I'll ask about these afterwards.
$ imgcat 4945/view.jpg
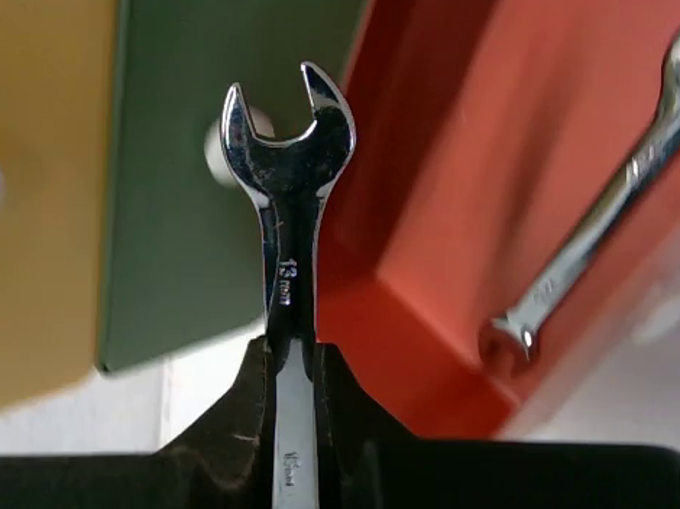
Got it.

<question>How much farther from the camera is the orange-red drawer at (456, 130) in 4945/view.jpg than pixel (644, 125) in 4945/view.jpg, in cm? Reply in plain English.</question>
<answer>The orange-red drawer at (456, 130) in 4945/view.jpg is farther by 5.4 centimetres.</answer>
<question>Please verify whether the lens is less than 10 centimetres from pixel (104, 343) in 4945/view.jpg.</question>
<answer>No.</answer>
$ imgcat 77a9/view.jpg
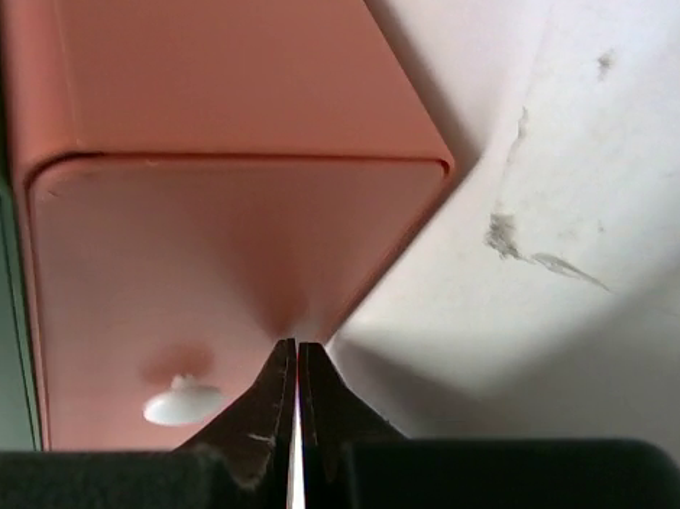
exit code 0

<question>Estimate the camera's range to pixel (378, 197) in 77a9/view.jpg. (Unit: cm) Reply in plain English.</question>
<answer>Roughly 10.3 centimetres from the viewpoint.</answer>
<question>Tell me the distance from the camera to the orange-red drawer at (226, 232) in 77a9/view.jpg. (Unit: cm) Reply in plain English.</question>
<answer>The orange-red drawer at (226, 232) in 77a9/view.jpg sits about 9.7 centimetres away.</answer>
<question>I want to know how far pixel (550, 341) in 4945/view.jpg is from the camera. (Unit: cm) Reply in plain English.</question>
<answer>It's 23.1 centimetres away.</answer>
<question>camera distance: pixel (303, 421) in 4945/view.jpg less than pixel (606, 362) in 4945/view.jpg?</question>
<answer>Yes.</answer>
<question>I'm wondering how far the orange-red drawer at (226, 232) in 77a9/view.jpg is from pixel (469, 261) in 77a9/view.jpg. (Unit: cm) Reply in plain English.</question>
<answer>Looks like 4.6 centimetres.</answer>
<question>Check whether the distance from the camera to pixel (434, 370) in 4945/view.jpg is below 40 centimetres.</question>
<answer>Yes.</answer>
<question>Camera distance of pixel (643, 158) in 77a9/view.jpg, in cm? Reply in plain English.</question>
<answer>7.9 centimetres from the camera.</answer>
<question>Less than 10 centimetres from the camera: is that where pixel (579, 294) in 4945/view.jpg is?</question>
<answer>No.</answer>
